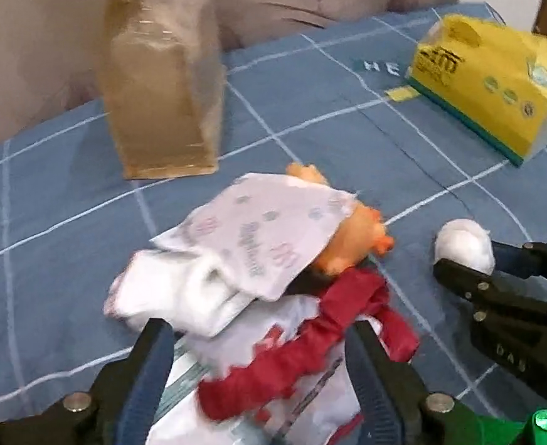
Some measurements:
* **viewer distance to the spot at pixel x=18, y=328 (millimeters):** 221
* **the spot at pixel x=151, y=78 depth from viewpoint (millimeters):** 232
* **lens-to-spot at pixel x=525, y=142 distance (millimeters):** 286
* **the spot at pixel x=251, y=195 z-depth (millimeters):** 219
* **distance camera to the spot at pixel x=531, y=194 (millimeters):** 283
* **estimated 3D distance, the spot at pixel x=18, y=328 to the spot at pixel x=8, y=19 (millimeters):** 290
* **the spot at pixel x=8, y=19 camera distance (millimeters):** 271
